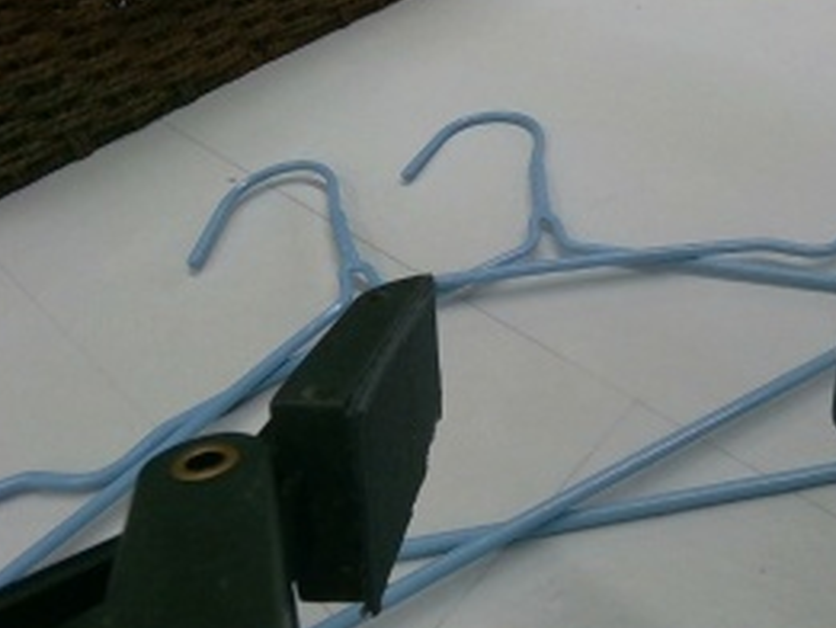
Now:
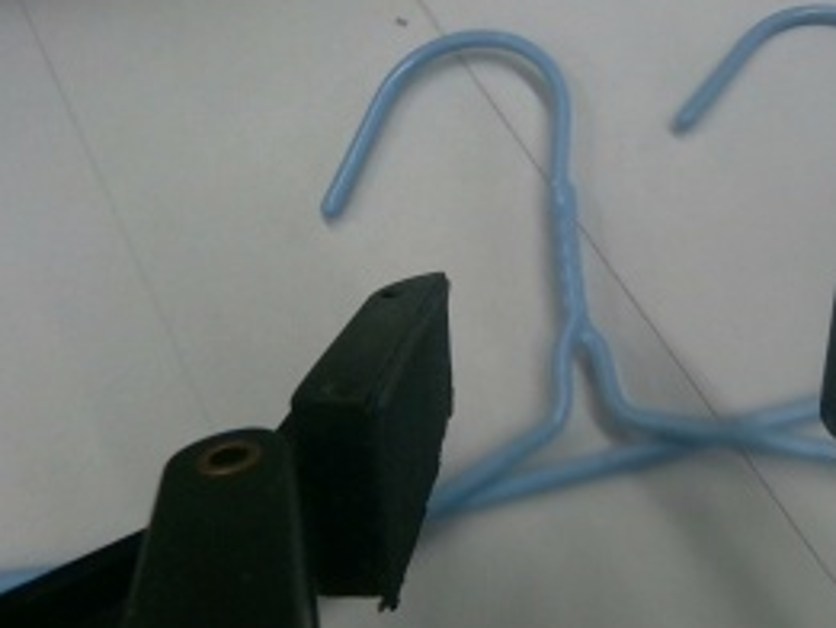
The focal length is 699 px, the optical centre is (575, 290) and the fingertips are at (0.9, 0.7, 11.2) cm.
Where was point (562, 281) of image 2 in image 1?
[343, 251]
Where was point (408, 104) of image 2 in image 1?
[241, 210]
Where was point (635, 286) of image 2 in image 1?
[389, 248]
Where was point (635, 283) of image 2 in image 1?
[389, 247]
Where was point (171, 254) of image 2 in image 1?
[83, 316]
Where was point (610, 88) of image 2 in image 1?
[363, 174]
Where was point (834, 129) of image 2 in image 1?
[496, 161]
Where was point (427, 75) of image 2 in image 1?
[252, 195]
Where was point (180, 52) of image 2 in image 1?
[84, 226]
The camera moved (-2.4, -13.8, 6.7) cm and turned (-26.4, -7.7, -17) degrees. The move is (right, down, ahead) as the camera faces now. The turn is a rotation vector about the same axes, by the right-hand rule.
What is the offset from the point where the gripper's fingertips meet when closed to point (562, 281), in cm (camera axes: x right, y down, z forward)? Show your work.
Same point in image 1: (343, 251)
Lens distortion: small
With the camera's turn undone = (343, 251) rotated by (26.4, 7.7, 17) degrees = (490, -160)
Disparity in y = -160 − 281 = -441 px
Pixels from centre = -160 − 290 = -450 px
Depth = (focal length × move down − pixels from centre × move ahead) / disparity = (699 × (-13.8) − (-450) × 6.7) / (-441) = (-9646.2 − (-3015)) / (-441) = -6631.2 / (-441) = 15.0 cm
Right of the camera = (x − centre x) × depth / focal length = (562 − 575) × 15.0 / 699 = -0.3 cm
Down from the camera = (y − centre y) × depth / focal length = (281 − 290) × 15.0 / 699 = -0.2 cm
Offset = (right, down, depth) − fingertips = (-0.3, -0.2, 15.0) − (0.9, 0.7, 11.2) = (-1.2, -0.9, 3.8) cm
Between the fingers? no
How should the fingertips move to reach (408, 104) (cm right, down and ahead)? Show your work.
Same point in image 1: (241, 210)
Lens distortion: small
With the camera's turn undone = (241, 210) rotated by (26.4, 7.7, 17) degrees = (389, -247)
Disparity in y = -247 − 104 = -351 px
Pixels from centre = -247 − 290 = -537 px
Depth = (focal length × move down − pixels from centre × move ahead) / disparity = (699 × (-13.8) − (-537) × 6.7) / (-351) = (-9646.2 − (-3597.9)) / (-351) = -6048.3 / (-351) = 17.2 cm
Right of the camera = (x − centre x) × depth / focal length = (408 − 575) × 17.2 / 699 = -4.1 cm
Down from the camera = (y − centre y) × depth / focal length = (104 − 290) × 17.2 / 699 = -4.6 cm
Offset = (right, down, depth) − fingertips = (-4.1, -4.6, 17.2) − (0.9, 0.7, 11.2) = (-5.0, -5.3, 6.0) cm
Between the fingers? no
